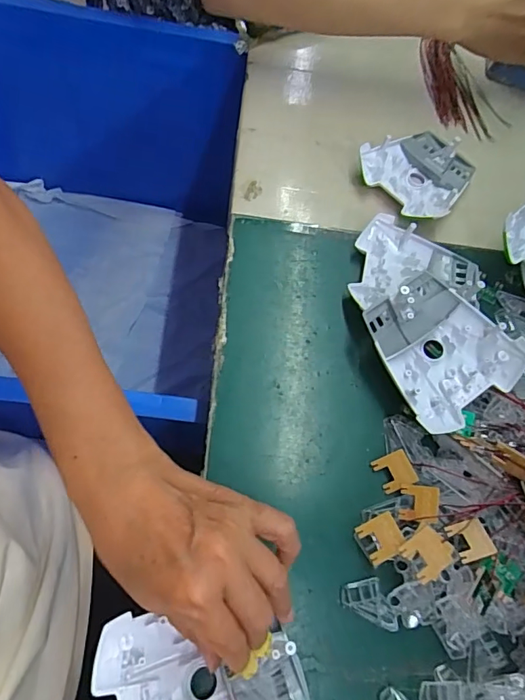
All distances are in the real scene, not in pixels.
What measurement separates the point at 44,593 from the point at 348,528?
8.99 inches

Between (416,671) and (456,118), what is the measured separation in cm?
51.3

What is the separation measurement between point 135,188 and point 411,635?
0.78 m

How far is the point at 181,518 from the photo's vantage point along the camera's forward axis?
0.823 feet

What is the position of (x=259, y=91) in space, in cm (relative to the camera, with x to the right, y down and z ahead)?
(-0.4, -27.4, 48.8)

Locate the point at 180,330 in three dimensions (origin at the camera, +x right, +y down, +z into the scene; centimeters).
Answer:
(-13.8, -3.3, 79.0)

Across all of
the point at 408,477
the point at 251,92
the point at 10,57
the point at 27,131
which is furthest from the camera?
the point at 27,131

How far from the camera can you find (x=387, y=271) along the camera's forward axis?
41.2 cm

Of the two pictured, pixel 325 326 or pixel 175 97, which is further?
pixel 175 97

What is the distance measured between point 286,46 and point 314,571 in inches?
20.99

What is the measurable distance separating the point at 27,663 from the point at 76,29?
2.188 feet

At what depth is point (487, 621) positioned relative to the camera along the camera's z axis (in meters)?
0.31

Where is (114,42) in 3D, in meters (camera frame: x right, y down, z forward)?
(-0.188, -0.390, 0.583)

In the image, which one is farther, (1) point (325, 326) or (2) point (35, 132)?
(2) point (35, 132)

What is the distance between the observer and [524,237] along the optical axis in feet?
1.33

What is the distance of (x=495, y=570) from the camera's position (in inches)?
12.26

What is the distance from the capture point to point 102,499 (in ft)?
0.83

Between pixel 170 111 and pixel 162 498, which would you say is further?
pixel 170 111

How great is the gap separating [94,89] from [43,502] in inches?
22.83

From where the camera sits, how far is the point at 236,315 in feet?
1.28

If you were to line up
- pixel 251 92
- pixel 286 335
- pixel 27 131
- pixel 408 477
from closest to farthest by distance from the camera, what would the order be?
pixel 408 477, pixel 286 335, pixel 251 92, pixel 27 131

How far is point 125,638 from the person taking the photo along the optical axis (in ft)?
0.90

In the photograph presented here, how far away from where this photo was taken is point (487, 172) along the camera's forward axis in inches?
18.88
